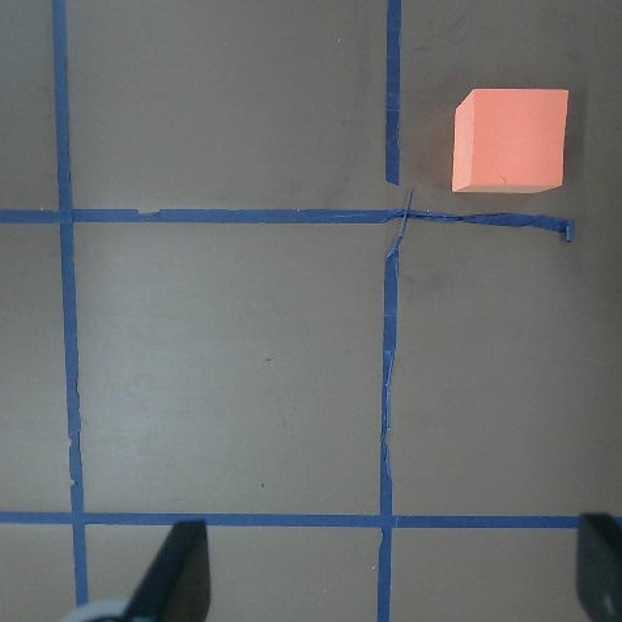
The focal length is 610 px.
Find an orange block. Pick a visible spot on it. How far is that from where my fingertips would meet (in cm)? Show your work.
Where the fingertips would meet: at (388, 531), depth ≈ 16.0 cm
Orange block: at (507, 128), depth ≈ 38.7 cm
Forward = object depth − fingertip depth = 38.7 − 16.0 = 22.7 cm
Right of the fingertips ≈ 9.3 cm
Down from the fingertips ≈ -17.6 cm
Total distance = √(forward² + right² + down²) = √(22.7² + 9.3² + (-17.6)²) = 30.2 cm
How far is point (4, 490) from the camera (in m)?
0.484
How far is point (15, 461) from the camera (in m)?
0.481
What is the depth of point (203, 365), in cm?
46.9
